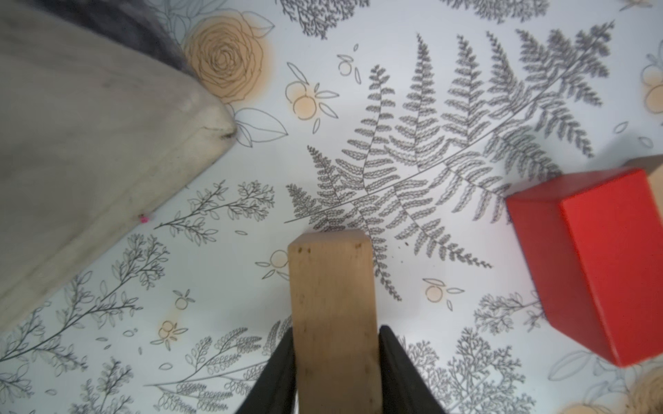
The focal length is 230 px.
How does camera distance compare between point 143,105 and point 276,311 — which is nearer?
point 143,105

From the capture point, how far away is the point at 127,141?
9.0 centimetres

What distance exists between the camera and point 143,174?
0.105m

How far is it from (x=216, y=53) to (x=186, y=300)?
111 millimetres

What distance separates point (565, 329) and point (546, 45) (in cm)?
11.5

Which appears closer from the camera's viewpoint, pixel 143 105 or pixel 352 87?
pixel 143 105

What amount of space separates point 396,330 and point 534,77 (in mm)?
124

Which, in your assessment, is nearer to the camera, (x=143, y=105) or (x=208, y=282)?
(x=143, y=105)

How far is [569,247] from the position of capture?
0.081 m

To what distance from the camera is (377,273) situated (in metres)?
0.109

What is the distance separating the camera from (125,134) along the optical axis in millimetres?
87

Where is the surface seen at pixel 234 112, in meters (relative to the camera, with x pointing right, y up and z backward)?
(-0.047, 0.041, -0.109)

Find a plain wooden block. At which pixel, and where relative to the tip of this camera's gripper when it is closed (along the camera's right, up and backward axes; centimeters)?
(334,304), offset (0.0, 1.8, 1.3)

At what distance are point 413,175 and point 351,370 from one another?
78 mm

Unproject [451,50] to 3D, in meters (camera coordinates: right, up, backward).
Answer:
(0.052, 0.065, -0.104)

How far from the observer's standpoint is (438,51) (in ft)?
0.343

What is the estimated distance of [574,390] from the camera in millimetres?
106

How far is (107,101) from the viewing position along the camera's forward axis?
7.0 centimetres
